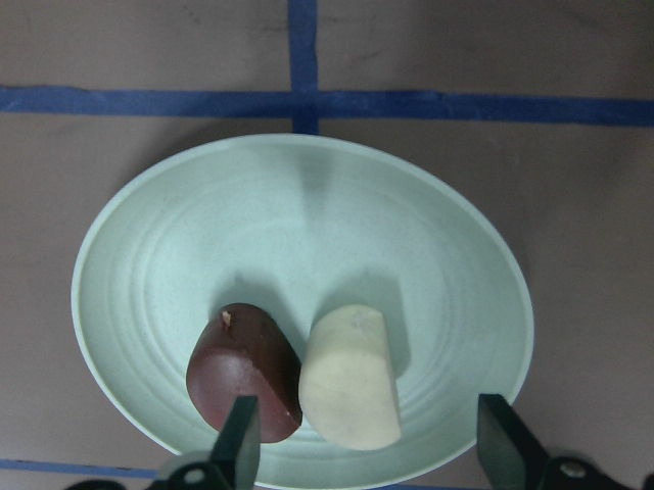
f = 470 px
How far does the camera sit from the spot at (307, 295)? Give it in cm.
About 22.0 cm.
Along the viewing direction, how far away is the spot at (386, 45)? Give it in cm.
About 16.8 cm.
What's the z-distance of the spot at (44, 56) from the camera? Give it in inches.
About 6.9 in.
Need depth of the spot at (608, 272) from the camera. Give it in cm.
About 21.0 cm.
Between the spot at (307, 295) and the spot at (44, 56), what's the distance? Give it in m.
About 0.141 m.
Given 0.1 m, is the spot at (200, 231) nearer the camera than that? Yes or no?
No.
